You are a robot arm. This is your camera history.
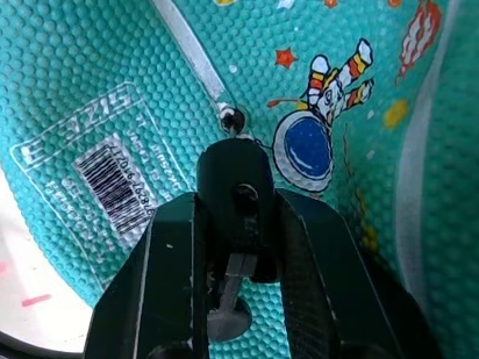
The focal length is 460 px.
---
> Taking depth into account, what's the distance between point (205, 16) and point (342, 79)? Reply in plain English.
Around 1.4 in, point to point.
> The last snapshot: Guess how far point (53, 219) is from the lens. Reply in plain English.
I'd say 4.0 in.
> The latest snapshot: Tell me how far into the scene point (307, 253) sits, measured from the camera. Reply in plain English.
It's roughly 3.0 in from the lens.
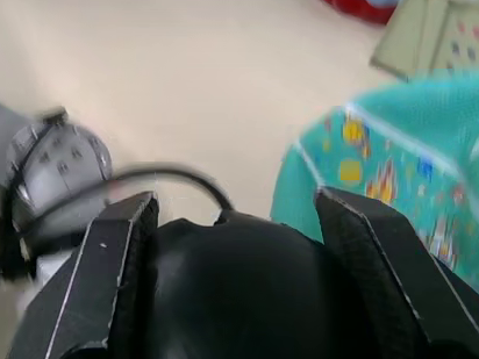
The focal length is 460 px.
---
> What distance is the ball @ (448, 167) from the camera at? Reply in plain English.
I'd estimate 8.8 in.
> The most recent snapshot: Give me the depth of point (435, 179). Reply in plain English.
8.9 in.
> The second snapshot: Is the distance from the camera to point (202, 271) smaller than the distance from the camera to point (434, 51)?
Yes
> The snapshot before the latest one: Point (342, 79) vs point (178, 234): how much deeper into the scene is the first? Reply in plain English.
Roughly 1.3 in.
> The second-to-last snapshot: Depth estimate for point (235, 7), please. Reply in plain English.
About 4.4 in from the camera.
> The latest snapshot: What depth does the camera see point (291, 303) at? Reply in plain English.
2.8 in.
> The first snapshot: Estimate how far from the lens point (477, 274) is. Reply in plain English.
The camera is 2.6 in from point (477, 274).
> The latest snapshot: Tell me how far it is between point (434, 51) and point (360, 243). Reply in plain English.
I'd say 19.3 in.
